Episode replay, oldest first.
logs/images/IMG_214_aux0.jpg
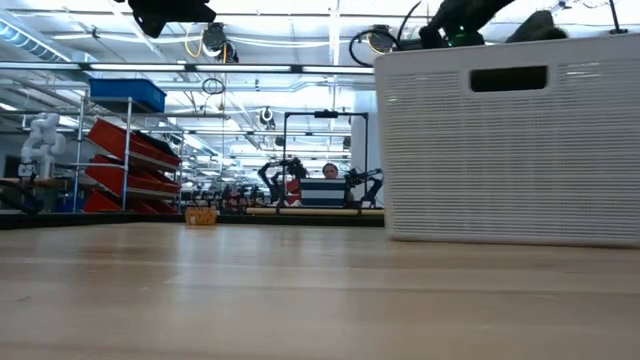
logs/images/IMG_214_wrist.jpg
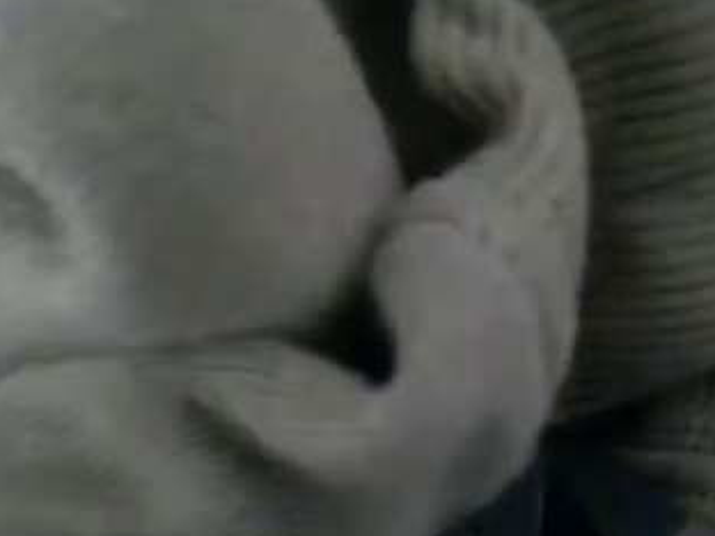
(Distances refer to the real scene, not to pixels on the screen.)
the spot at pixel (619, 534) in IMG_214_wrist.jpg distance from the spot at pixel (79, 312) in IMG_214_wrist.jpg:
55 mm
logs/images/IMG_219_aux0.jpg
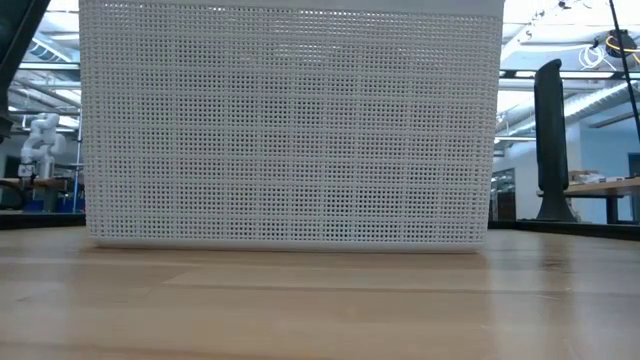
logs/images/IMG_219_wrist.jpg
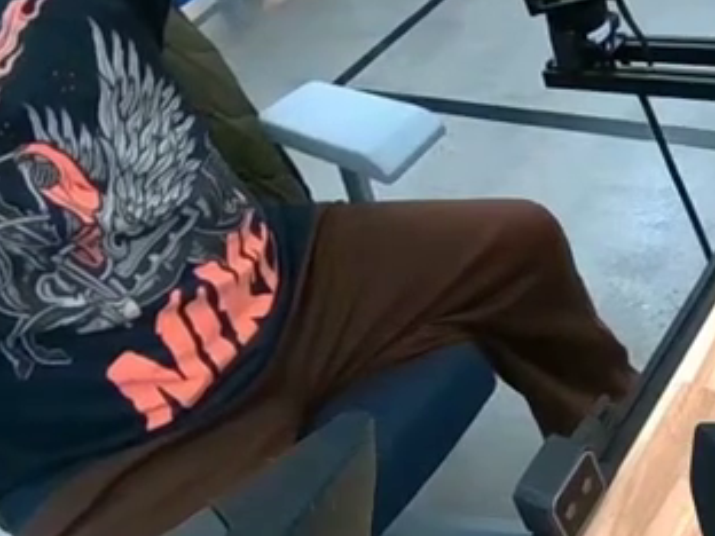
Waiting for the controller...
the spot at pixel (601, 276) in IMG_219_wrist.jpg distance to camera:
1606 mm
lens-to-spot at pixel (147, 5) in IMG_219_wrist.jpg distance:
648 mm
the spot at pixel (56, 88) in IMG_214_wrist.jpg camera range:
70 mm
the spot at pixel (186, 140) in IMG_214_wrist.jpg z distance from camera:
71 mm
